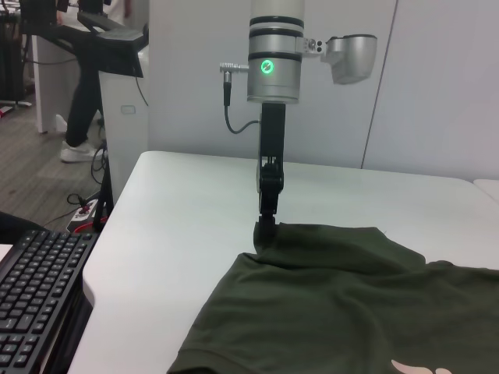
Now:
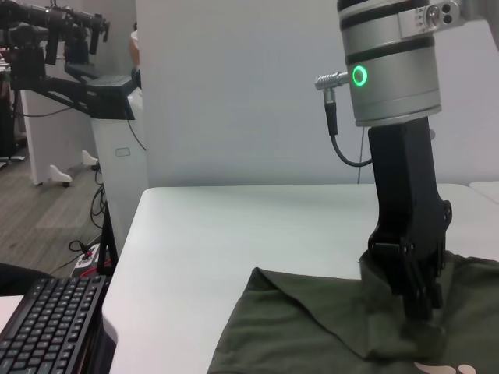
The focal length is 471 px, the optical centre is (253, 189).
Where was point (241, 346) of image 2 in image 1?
[218, 323]
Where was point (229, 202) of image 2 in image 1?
[226, 174]
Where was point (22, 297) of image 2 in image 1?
[11, 246]
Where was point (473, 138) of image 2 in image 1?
[484, 133]
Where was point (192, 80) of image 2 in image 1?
[201, 43]
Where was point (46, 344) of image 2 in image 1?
[29, 296]
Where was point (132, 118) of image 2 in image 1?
[141, 76]
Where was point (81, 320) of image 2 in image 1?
[67, 276]
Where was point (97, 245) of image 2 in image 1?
[95, 200]
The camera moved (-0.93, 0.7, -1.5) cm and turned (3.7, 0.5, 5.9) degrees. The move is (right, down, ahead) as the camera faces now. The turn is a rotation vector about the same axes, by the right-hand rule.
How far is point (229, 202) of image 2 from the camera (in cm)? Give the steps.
In image 1: (226, 174)
Lens distortion: small
Corrected for the turn = (226, 174) rotated by (-3.7, -0.5, -5.9) degrees = (222, 207)
Disparity in x = 222 - 229 = -7 px, too small to triangulate
Depth by eye ≈ 74.9 cm
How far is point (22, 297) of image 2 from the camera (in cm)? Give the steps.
In image 1: (11, 246)
Lens distortion: small
Corrected for the turn = (11, 246) rotated by (-3.7, -0.5, -5.9) degrees = (12, 303)
Disparity in x = 12 - 22 = -10 px
Pixels from centre = 12 - 253 = -241 px
Depth = (focal length * move right - pixels from centre * move ahead) / disparity = (471 * (-0.93) - (-241) * (-1.5)) / (-10) = (-438.03 - 361.5) / (-10) = -799.53 / (-10) = 80.0 cm
